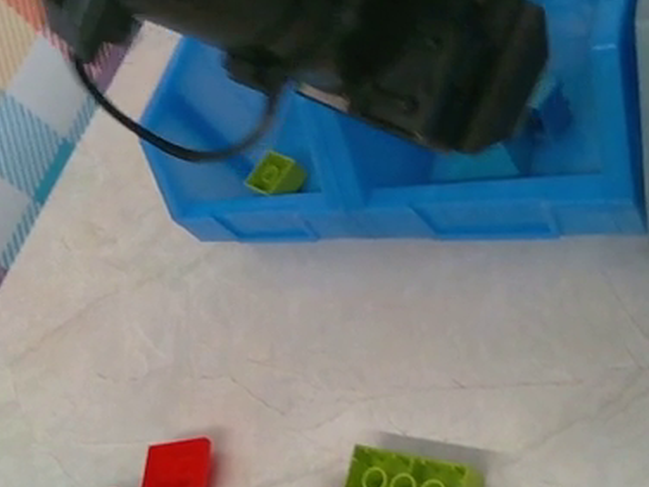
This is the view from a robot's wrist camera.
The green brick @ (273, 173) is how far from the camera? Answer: Around 49.7 centimeters.
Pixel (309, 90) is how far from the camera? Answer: Around 27.4 centimeters.
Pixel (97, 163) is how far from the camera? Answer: Around 70.8 centimeters.
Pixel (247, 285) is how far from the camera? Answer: Around 48.5 centimeters.
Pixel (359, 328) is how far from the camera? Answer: Around 41.0 centimeters.
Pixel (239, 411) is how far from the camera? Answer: Around 42.8 centimeters.
